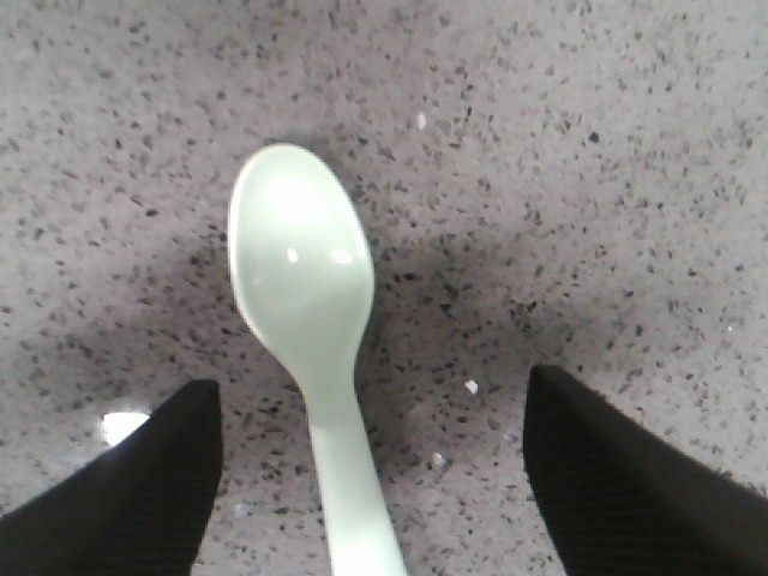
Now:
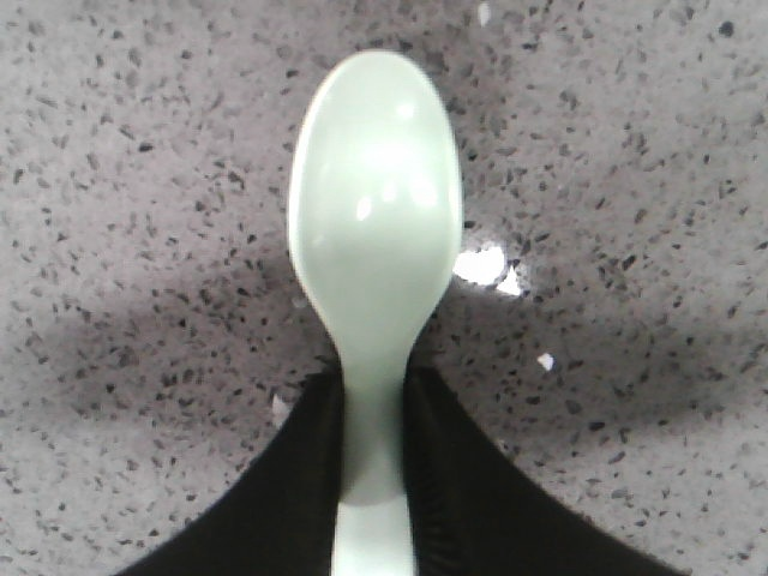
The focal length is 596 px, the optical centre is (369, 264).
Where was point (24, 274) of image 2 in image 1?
[34, 316]
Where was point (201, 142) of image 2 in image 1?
[198, 208]
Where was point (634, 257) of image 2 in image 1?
[535, 303]
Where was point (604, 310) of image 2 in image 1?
[515, 344]
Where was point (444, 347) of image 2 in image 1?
[392, 375]
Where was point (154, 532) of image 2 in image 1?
hidden
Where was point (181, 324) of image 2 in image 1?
[171, 359]
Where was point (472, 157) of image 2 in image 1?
[413, 225]
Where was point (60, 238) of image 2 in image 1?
[70, 285]
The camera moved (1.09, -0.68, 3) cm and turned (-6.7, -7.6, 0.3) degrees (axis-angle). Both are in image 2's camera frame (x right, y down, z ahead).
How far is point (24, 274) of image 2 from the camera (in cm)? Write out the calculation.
Match in image 1: (34, 316)
Lens distortion: small
Without the rotation = (34, 316) rotated by (6.7, 7.6, -0.3) degrees = (132, 246)
Disparity in x = 132 - 24 = 108 px
Pixels from centre = 132 - 369 = -237 px
Depth = (focal length · move right - pixels from centre · move ahead) / disparity = (596 · 1.09 - (-237) · 3) / 108 = (649.64 - (-711)) / 108 = 1360.64 / 108 = 12.6 cm
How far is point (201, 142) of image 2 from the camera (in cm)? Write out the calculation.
Match in image 1: (198, 208)
Lens distortion: small
Without the rotation = (198, 208) rotated by (6.7, 7.6, -0.3) degrees = (278, 140)
Disparity in x = 278 - 201 = 77 px
Pixels from centre = 278 - 369 = -91 px
Depth = (focal length · move right - pixels from centre · move ahead) / disparity = (596 · 1.09 - (-91) · 3) / 77 = (649.64 - (-273)) / 77 = 922.64 / 77 = 12.0 cm
